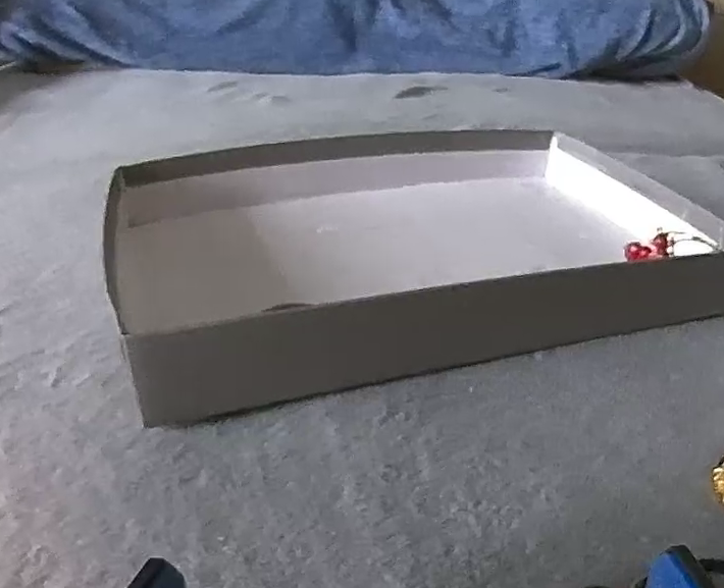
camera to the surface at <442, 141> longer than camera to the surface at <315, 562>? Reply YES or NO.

YES

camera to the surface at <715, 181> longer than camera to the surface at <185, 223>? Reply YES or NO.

YES

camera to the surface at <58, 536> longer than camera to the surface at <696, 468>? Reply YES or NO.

NO

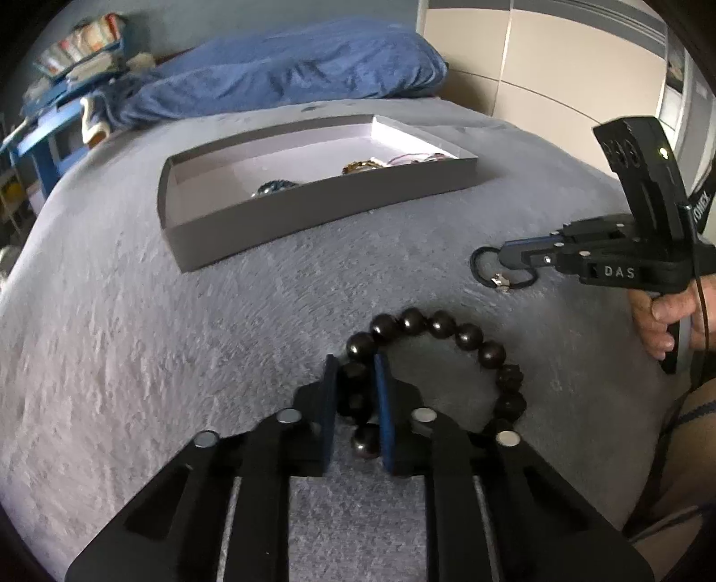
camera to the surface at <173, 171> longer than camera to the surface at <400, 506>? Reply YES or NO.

YES

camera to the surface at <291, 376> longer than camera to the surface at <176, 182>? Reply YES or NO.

NO

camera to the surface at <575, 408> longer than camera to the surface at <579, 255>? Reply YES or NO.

NO

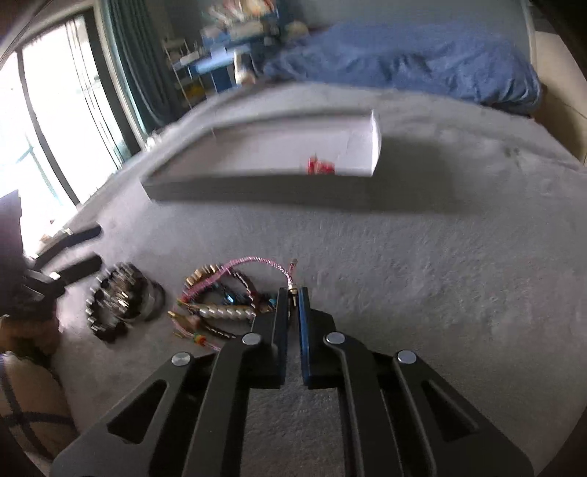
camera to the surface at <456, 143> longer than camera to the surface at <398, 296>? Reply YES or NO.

YES

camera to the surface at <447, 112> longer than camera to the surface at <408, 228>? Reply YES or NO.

YES

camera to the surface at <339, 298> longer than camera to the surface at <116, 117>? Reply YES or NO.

NO

